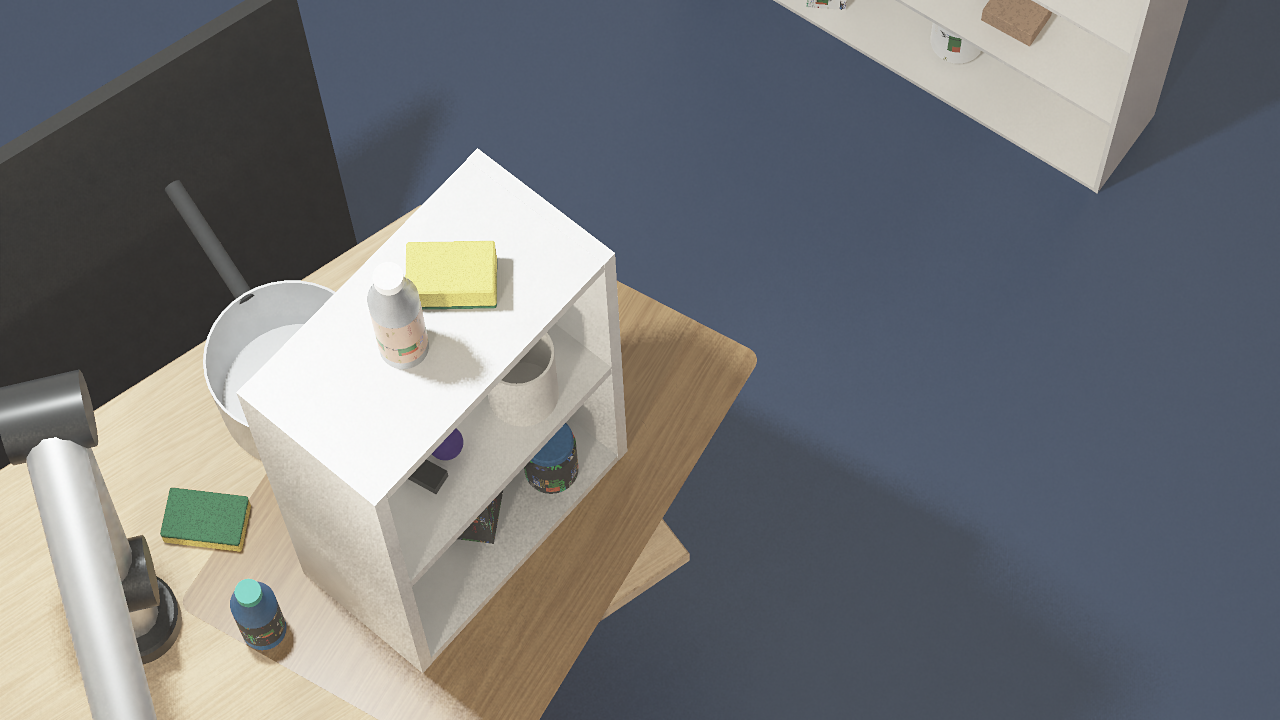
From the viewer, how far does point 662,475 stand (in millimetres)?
3435

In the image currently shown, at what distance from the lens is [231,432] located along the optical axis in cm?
344.1

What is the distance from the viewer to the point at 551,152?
4.482 m

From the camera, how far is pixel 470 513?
3.122m

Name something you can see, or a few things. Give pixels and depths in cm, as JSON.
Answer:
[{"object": "sponge", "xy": [453, 273], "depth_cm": 290.6}]

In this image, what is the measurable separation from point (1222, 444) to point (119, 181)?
1.689 meters

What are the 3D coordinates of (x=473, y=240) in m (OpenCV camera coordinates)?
(-0.174, -0.125, 2.966)

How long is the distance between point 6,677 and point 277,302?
55.0 centimetres

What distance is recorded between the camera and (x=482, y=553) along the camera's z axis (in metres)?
3.381

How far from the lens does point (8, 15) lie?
460.5 cm

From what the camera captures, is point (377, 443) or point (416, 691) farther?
point (416, 691)

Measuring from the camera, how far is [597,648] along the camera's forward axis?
4145 millimetres

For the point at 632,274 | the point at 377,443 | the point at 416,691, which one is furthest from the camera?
the point at 632,274

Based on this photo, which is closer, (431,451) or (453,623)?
(431,451)

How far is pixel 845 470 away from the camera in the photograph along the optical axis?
4.252 m

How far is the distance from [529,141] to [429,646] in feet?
4.410

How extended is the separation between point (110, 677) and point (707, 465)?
1.490m

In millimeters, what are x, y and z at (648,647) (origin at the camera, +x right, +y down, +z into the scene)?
(12, 419, 4144)
